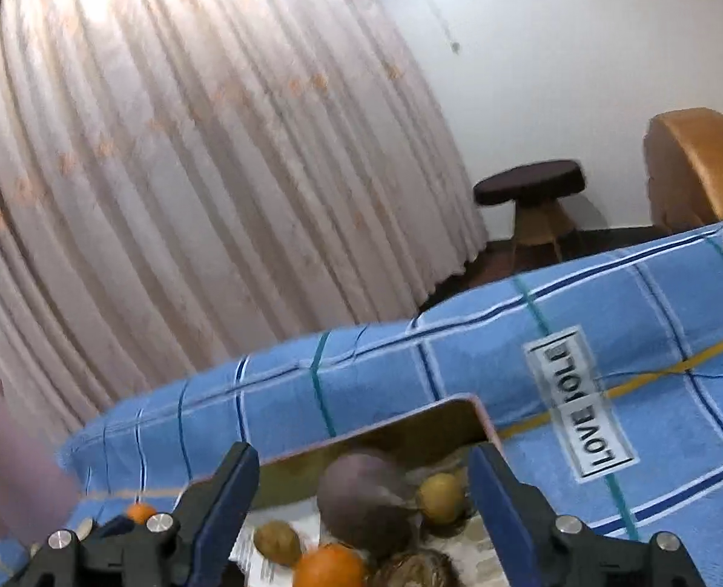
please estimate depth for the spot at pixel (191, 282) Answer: 113.7 cm
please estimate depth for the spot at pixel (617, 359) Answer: 17.6 cm
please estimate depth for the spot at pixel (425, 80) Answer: 209.7 cm
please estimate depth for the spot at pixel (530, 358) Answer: 19.7 cm
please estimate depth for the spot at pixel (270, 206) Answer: 127.8 cm
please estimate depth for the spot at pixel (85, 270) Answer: 86.7 cm
